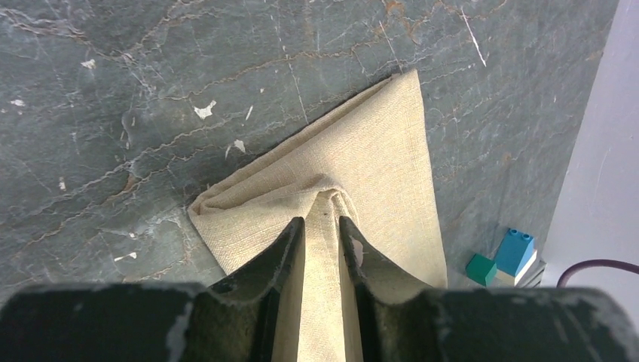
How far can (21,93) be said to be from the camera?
4.43 inches

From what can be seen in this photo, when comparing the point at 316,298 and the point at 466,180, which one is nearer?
the point at 316,298

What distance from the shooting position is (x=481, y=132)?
324mm

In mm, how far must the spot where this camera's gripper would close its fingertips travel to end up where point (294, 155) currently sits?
51

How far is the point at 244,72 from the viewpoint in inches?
6.25

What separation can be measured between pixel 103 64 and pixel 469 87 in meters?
0.27

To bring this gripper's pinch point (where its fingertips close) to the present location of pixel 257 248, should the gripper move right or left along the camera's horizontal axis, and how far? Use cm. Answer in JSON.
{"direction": "left", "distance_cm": 3.5}

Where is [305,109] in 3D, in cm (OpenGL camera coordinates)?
(-1.1, 4.1, -18.7)

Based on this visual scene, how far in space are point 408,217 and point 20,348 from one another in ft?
0.86

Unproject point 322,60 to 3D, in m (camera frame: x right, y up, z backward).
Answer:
(-0.002, 0.069, -0.184)

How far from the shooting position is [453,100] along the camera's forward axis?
27.7 cm

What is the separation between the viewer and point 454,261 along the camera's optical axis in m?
0.38

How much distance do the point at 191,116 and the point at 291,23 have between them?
70 millimetres

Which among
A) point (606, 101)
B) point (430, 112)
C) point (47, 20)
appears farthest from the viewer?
point (606, 101)

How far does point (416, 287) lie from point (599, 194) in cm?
65.6

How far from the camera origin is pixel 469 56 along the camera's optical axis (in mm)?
272

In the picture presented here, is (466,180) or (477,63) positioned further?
(466,180)

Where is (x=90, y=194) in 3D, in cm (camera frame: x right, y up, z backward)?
(-9.7, -0.5, -13.4)

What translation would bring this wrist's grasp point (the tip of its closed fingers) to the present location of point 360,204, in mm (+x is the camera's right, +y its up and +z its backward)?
(27, 3, -80)

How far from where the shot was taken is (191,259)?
0.562 ft

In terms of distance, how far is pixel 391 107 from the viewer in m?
0.22

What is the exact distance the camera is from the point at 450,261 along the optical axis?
369 mm

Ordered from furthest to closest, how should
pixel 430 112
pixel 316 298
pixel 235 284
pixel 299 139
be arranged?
pixel 430 112 > pixel 316 298 > pixel 299 139 > pixel 235 284

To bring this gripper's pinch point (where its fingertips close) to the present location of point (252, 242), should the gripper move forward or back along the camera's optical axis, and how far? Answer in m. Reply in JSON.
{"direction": "forward", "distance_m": 0.026}

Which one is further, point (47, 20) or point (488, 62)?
point (488, 62)

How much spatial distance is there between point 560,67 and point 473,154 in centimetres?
19.7

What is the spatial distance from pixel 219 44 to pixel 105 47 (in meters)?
0.04
